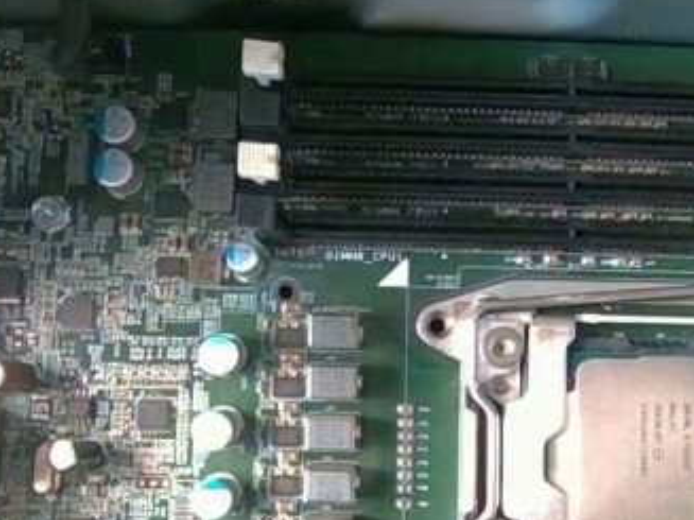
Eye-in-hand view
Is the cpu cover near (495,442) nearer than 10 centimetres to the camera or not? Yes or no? No.
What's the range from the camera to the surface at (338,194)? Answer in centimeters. The surface at (338,194) sits about 17.8 centimetres away.
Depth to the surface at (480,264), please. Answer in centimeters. Its depth is about 17.8 centimetres.
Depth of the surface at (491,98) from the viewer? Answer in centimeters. 17.9 centimetres from the camera.
